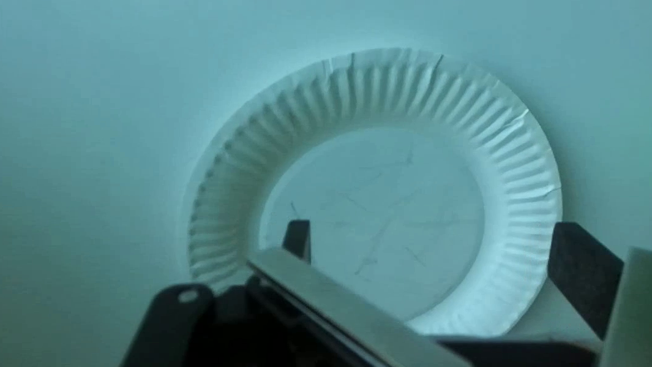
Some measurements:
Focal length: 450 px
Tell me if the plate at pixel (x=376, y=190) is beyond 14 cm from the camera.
yes
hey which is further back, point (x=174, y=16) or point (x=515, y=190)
point (x=515, y=190)
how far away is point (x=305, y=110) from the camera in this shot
23.2 cm
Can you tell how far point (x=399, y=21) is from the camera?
22.9 cm
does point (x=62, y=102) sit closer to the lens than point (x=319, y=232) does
yes
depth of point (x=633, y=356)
7.8 cm
